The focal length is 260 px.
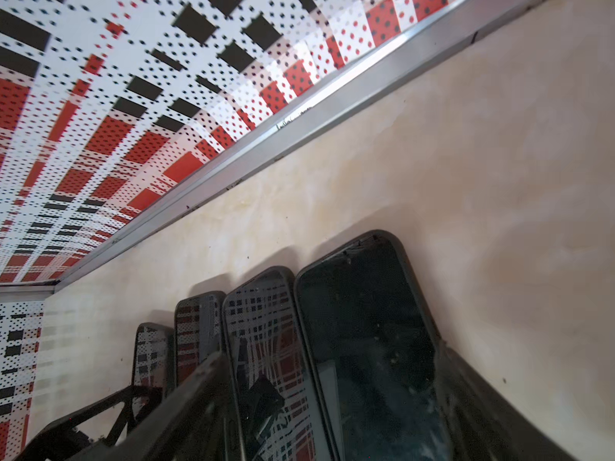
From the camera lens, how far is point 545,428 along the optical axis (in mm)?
92

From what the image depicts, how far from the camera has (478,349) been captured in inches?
4.29

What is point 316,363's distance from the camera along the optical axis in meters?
0.15

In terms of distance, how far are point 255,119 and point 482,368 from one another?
256 millimetres

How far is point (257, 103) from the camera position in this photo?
248mm

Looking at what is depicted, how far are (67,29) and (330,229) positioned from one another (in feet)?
0.70

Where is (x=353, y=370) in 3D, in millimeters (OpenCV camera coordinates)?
(25, 70, 137)

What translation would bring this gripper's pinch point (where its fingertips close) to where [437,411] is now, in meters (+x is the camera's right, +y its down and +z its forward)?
(0.048, 0.025, 0.014)

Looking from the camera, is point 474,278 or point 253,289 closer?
point 474,278

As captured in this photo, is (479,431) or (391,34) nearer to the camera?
(479,431)

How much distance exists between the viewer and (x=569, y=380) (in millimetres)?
89

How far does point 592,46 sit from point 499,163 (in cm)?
5.4

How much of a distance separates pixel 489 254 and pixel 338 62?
17.2 centimetres

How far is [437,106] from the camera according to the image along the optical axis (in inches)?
5.25

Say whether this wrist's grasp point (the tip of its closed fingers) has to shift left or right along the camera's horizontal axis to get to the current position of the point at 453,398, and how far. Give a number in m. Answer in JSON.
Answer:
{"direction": "right", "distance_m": 0.039}

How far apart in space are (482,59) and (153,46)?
0.720 feet

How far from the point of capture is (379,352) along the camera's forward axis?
128 millimetres

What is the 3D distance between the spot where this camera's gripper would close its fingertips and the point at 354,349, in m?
0.05

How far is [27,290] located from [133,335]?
566 millimetres

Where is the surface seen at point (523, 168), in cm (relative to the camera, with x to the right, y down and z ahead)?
(9.6, -2.6, 10.5)

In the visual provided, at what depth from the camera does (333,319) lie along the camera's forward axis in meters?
0.15

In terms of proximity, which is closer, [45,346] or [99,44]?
[99,44]

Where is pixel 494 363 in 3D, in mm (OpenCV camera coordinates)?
(81, 54, 105)

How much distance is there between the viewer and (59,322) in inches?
21.82

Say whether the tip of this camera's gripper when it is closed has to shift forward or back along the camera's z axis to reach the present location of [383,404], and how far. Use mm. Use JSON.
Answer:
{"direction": "forward", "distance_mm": 30}

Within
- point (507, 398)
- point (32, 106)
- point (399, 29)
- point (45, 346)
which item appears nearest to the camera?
point (507, 398)

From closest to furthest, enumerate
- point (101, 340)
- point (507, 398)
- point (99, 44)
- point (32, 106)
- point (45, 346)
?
point (507, 398) → point (99, 44) → point (32, 106) → point (101, 340) → point (45, 346)
